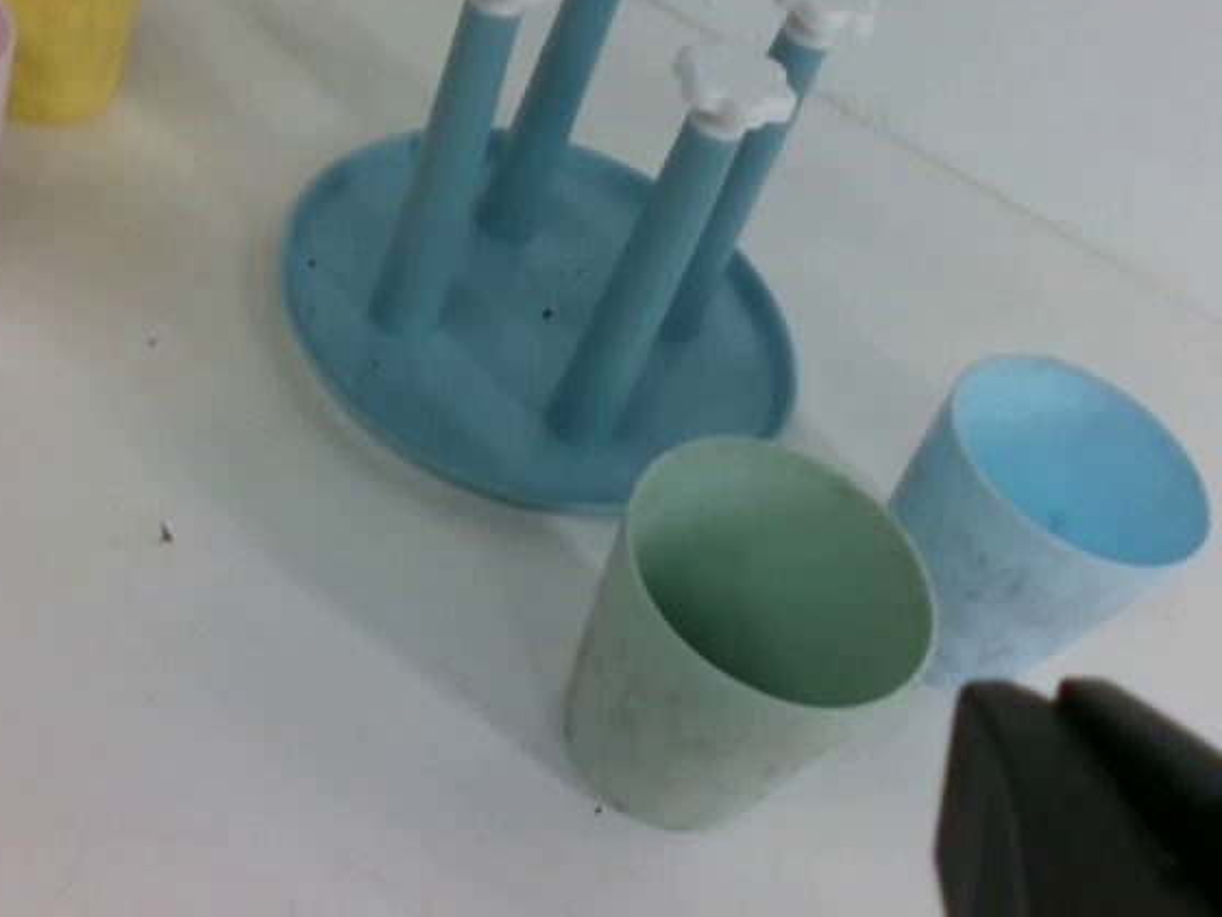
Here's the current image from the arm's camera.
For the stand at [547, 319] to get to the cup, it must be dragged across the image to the right.
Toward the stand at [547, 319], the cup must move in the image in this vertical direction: up.
